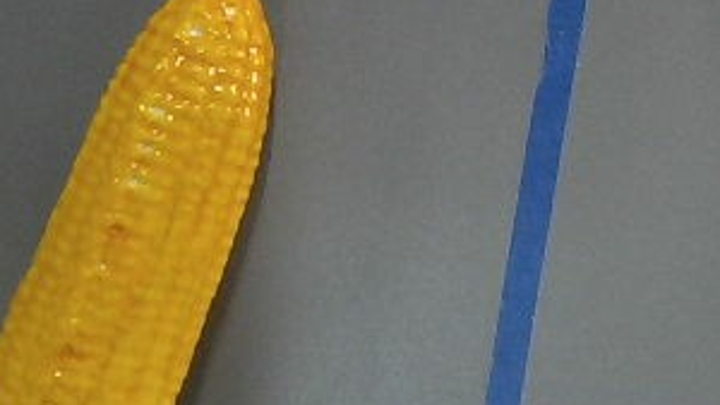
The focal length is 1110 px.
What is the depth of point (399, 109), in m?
0.306
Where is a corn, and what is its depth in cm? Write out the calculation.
Location: (133, 240)
Opposite edges: (59, 199), (226, 266)
Apparent span = √((226 - 59)² + (266 - 199)²) = 180 px
Physical span ≈ 4.3 cm
Distance from the camera = focal length × physical span / apparent span = 1110 × 4.3 / 180 = 26.5 cm
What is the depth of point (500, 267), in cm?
31.2
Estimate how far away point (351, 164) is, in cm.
30.7
